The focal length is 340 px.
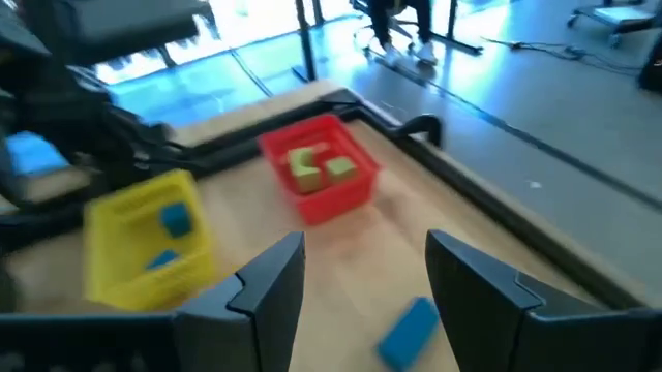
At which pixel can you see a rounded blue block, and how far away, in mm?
(405, 331), 276 mm

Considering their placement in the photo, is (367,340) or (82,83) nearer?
(367,340)

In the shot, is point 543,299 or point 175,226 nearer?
point 543,299

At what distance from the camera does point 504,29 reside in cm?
314.0

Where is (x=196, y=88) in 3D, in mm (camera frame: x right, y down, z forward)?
(-1209, -833, 2842)

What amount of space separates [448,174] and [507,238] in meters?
0.11

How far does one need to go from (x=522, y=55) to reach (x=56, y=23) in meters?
3.13

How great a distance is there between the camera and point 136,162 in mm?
455

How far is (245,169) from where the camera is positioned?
51.5 cm

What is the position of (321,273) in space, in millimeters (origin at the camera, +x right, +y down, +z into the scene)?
(-18, 94, 361)

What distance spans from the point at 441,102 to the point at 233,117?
1966 millimetres

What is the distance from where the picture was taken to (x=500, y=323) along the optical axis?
6.6 cm

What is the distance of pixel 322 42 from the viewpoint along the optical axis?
345.2 centimetres

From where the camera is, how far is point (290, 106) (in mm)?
650

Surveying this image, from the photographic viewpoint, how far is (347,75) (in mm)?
2830

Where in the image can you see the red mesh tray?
(347, 196)

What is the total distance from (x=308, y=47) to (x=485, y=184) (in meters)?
2.34

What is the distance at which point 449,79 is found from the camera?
2586 mm

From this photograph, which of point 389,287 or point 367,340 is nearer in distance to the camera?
point 367,340
